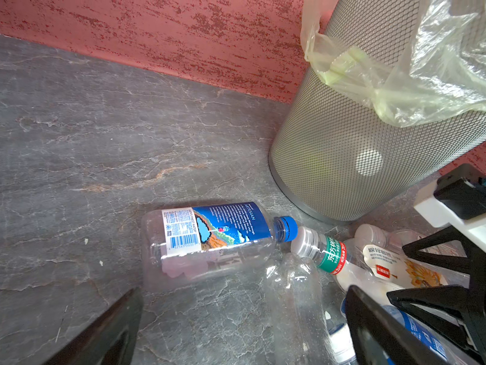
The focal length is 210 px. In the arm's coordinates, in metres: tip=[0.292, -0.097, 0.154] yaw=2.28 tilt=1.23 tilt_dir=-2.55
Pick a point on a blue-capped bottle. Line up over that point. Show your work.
Blue-capped bottle: pixel (200, 242)
Spot straight below the gripper: (192, 343)
Error right in the image ≈ -0.013 m (measured parallel to the ground, though from here the point appears right of the landing spot)
Error up in the image ≈ 0.061 m
Image right, in the arm's axes = (cos(yaw), sin(yaw)) = (cos(2.28), sin(2.28)) = (-0.651, 0.759)
Image up, in the arm's axes = (-sin(yaw), cos(yaw)) = (-0.759, -0.651)
Move = error right × image right + error up × image up = -0.013 × (-0.651, 0.759) + 0.061 × (-0.759, -0.651) = (-0.038, -0.050) m
Goal = tip + move = (0.292, -0.097) + (-0.038, -0.050) = (0.254, -0.147) m
Length of the move = √((-0.038)² + (-0.050)²) = 0.063 m
Lined up to begin with (within 0.02 m)? 0.063 ≥ 0.02, so no
